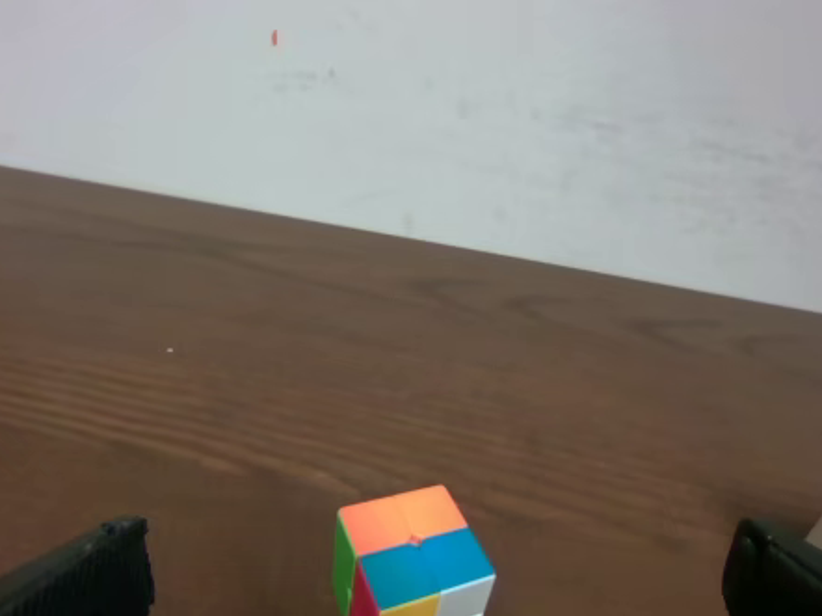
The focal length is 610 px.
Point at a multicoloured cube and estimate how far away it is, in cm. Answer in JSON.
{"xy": [415, 575], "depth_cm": 22.4}
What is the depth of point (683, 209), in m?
0.571
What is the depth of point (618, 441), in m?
0.391
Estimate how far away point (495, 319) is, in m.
0.500
